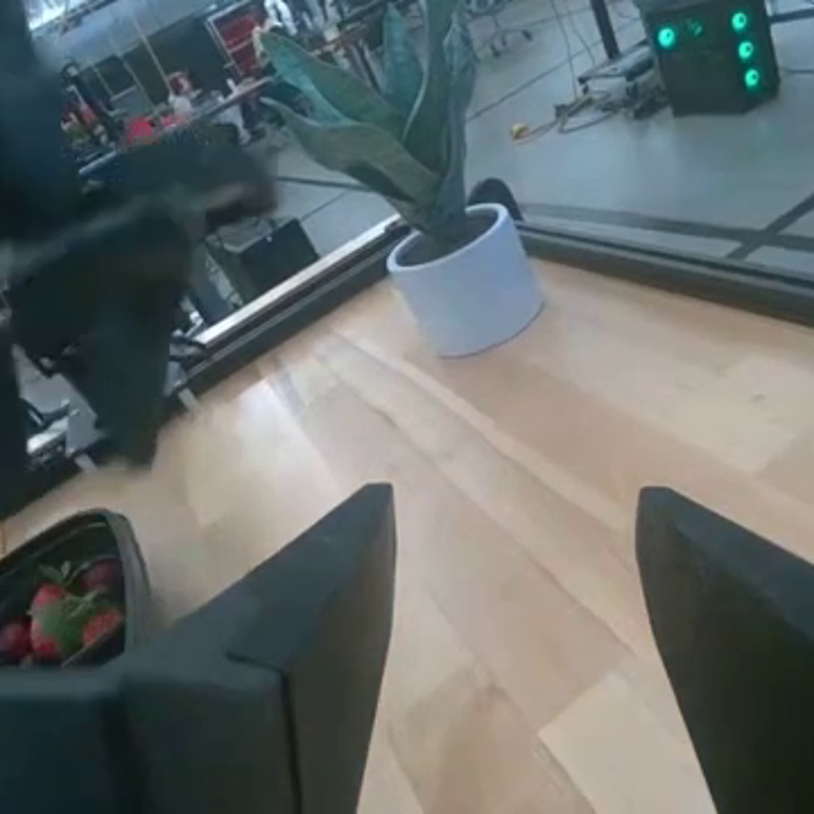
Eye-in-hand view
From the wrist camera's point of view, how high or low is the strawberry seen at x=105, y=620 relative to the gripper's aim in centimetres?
Down 19.5 cm.
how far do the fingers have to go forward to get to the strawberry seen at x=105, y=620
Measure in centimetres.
23.6 cm.
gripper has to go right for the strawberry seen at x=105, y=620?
No.
